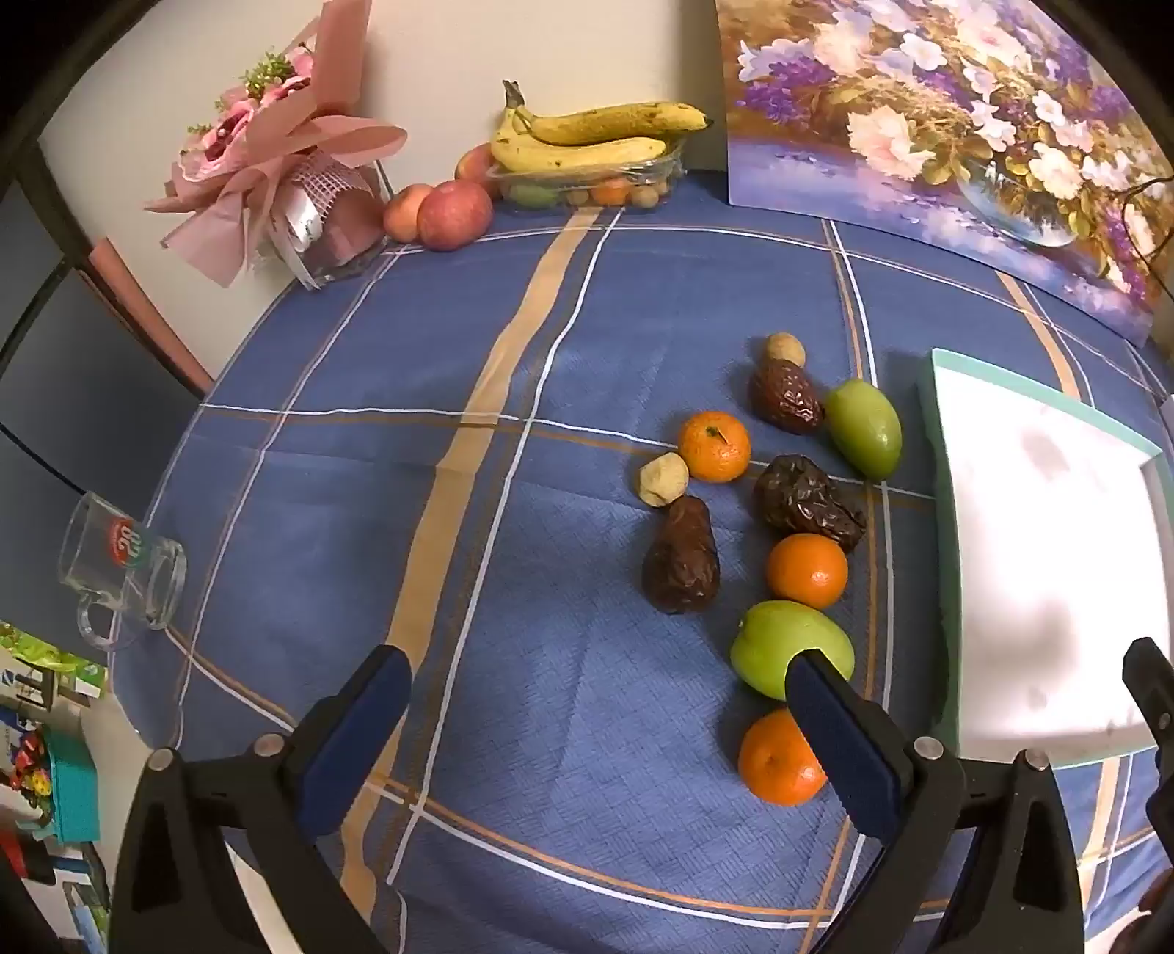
<question>Say the green fruit seen at (776,630) is blown leftward. Does it drift toward the middle or the edge of the image?</question>
<answer>the middle</answer>
<question>Seen through the back of a slide of this image, which side holds the green fruit seen at (776,630), right or left?</question>
<answer>left</answer>
